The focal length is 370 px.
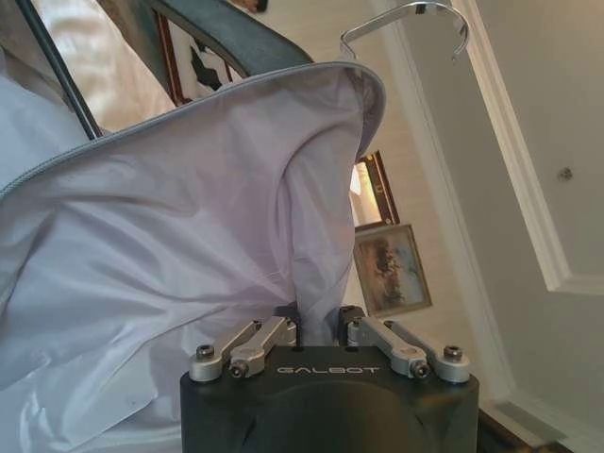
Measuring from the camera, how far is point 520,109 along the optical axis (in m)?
2.55

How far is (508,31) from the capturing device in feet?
8.11

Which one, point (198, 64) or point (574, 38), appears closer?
point (574, 38)

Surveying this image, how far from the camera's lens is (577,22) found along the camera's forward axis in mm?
1966

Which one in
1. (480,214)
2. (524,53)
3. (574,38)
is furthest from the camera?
(480,214)

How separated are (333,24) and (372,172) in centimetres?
168.0

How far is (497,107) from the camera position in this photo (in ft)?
8.84

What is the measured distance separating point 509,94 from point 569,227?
102.1cm

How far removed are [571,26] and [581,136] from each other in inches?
23.58

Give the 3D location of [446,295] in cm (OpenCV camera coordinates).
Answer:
(143.3, 64.3, 353.1)

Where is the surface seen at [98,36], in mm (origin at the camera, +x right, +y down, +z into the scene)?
(-365, -354, 671)

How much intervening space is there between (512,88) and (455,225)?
141.8 cm

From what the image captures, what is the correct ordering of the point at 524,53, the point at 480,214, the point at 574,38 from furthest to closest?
1. the point at 480,214
2. the point at 524,53
3. the point at 574,38

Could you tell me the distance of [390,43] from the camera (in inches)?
152.28

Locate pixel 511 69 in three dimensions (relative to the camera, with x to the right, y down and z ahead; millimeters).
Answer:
(1482, -1110, 2536)

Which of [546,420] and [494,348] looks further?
[494,348]

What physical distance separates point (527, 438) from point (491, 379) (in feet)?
2.61

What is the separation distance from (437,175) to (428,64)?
1.05m

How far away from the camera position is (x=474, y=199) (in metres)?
3.28

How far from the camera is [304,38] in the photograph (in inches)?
152.84

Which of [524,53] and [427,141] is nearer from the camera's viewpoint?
[524,53]

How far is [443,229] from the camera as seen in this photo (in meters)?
3.61

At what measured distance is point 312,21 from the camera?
3908mm
